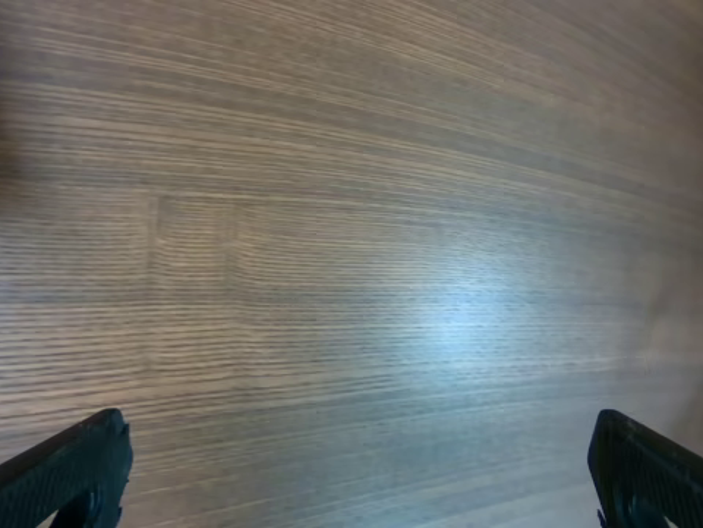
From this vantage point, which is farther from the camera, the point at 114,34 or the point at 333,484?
the point at 333,484

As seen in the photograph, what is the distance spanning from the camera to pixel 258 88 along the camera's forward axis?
0.833 ft

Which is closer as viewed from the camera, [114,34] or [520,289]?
[114,34]

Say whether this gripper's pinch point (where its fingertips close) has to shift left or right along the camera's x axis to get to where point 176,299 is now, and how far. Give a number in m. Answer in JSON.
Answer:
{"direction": "left", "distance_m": 0.084}

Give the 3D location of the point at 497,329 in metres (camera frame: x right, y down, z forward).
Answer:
(0.099, 0.044, 0.320)

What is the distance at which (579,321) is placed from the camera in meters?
0.36

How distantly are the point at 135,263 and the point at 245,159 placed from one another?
2.95 inches

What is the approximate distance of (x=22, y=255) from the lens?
19.8cm

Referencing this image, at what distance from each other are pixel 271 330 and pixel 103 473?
0.16m

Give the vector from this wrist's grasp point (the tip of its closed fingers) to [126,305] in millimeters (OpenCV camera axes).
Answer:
(-102, -15, 120)

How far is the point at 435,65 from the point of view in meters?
0.32

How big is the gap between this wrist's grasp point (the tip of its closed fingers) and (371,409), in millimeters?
181

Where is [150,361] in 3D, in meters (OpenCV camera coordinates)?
(-0.091, 0.044, 0.218)

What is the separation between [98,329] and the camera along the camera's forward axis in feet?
0.69

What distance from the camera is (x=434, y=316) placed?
0.972ft

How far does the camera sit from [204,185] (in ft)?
0.77

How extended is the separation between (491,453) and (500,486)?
0.02 metres

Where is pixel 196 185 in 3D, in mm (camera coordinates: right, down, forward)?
(-75, -38, 235)

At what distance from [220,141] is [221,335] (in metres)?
0.10

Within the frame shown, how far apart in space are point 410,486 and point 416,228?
0.15 meters

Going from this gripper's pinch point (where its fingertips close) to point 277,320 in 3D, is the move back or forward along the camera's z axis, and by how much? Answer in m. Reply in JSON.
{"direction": "forward", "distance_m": 0.153}

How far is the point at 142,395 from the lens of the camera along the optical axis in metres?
0.21

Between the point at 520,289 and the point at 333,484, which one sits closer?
the point at 333,484

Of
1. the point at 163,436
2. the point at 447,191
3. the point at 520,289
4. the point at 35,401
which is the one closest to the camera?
the point at 35,401

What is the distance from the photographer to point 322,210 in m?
0.27

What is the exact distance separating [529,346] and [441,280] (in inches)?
3.55

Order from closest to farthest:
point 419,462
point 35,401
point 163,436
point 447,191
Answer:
point 35,401
point 163,436
point 419,462
point 447,191
